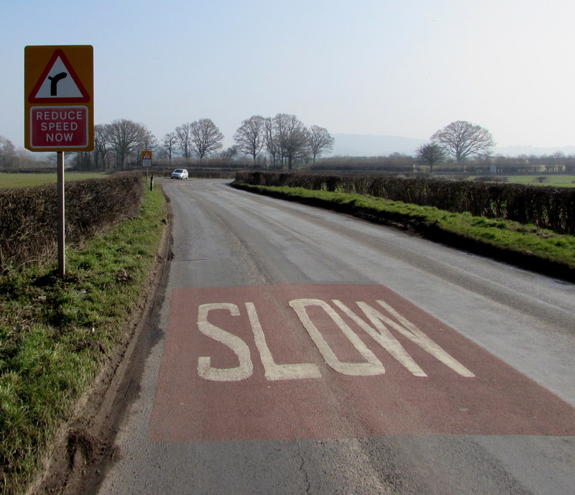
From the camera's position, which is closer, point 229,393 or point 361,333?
point 229,393

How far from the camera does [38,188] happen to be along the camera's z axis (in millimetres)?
8938

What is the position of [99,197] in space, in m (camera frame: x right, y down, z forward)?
(-4.51, -1.19, 12.66)

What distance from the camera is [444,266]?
10711 millimetres

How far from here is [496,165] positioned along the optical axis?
211 feet

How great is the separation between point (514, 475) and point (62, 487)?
9.52ft

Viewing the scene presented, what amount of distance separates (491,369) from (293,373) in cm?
200

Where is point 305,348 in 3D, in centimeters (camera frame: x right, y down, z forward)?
(20, 112, 586)

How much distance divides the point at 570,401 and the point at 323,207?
70.9ft

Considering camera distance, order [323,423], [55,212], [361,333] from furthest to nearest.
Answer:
[55,212]
[361,333]
[323,423]

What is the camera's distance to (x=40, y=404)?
3.98 meters

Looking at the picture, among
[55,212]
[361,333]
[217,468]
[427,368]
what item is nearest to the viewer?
[217,468]

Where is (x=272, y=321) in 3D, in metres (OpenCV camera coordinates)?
(-0.19, 0.96, 6.82)

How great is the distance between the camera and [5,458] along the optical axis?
325 cm

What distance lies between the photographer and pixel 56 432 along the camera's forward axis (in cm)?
370

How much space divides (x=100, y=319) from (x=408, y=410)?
373 cm

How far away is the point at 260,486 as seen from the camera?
131 inches

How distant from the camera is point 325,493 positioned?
3246 millimetres

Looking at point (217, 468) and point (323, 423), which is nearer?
point (217, 468)

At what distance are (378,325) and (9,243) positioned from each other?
5.60m

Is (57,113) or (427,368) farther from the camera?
(57,113)

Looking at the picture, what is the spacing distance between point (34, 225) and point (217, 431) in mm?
6061

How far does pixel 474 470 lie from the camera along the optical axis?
350 cm
